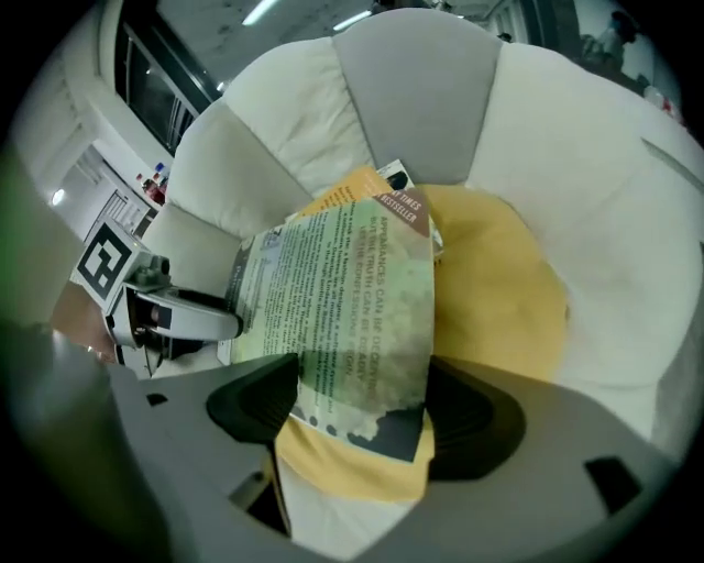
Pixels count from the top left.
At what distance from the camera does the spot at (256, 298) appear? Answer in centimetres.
11.9cm
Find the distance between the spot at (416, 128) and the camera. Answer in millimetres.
169mm
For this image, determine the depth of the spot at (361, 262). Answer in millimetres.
94mm
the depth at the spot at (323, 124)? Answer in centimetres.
19.0cm
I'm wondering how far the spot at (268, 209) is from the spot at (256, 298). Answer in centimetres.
20.5cm
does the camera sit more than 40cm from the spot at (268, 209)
no
